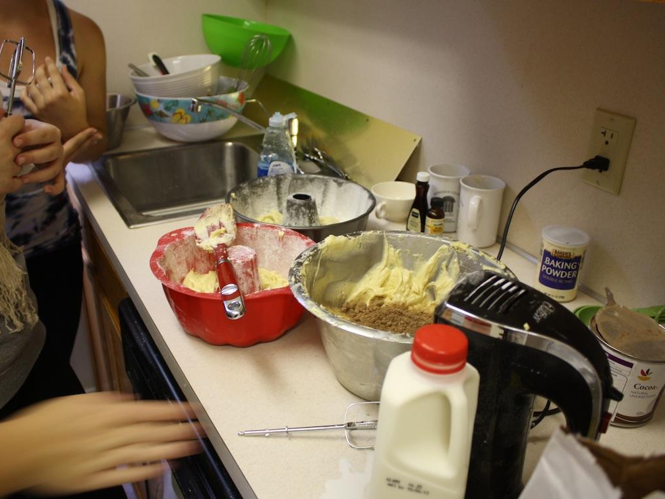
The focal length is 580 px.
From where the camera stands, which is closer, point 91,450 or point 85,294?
point 91,450

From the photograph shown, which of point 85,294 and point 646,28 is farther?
point 85,294

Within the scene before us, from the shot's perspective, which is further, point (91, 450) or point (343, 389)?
point (343, 389)

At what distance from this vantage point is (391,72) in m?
1.45

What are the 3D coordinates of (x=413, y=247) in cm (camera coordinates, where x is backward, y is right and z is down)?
(-98, 14, 0)

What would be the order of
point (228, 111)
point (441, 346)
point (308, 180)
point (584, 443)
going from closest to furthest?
point (584, 443) < point (441, 346) < point (308, 180) < point (228, 111)

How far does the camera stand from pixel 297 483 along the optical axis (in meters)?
0.69

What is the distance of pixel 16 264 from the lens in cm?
107

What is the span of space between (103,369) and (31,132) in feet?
3.69

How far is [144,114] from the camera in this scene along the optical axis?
5.95ft

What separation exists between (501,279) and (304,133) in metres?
1.26

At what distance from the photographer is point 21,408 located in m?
1.11

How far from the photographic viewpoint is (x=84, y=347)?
2184 millimetres

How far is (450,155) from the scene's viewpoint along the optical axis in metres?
1.33

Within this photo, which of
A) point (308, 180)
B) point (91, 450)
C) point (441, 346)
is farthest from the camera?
point (308, 180)

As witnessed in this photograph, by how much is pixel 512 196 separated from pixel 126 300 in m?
0.82

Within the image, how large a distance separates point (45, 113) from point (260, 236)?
0.66 m

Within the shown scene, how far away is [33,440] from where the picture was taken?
63 centimetres

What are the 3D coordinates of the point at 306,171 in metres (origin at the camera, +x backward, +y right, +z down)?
(-1.62, -0.07, -0.22)

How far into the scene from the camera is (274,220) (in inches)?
49.7

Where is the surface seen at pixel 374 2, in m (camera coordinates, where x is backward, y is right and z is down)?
(-1.45, 0.10, -0.62)

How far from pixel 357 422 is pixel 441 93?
2.67ft

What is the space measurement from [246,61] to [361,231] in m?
1.04
